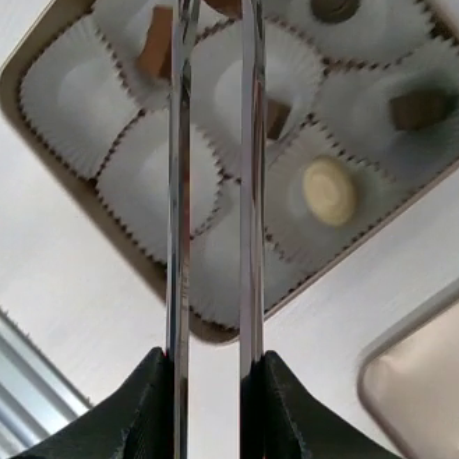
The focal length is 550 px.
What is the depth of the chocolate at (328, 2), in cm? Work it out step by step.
Real span ≈ 2.4 cm
Edge pixels: (310, 2), (359, 2)
Apparent span = 359 − 310 = 49 px
Distance = focal length × real span / apparent span = 550 × 2.4 / 49 = 26.9 cm
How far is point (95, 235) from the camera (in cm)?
34.3
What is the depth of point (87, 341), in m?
0.36
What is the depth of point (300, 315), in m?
0.32
